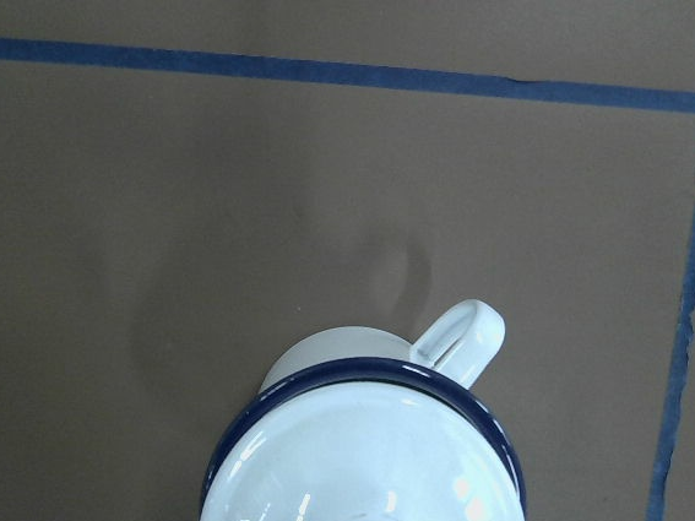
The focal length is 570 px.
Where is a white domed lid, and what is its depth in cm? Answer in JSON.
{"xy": [362, 484], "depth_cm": 16.0}
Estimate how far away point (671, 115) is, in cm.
27.2
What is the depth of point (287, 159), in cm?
27.1
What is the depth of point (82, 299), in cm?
27.7
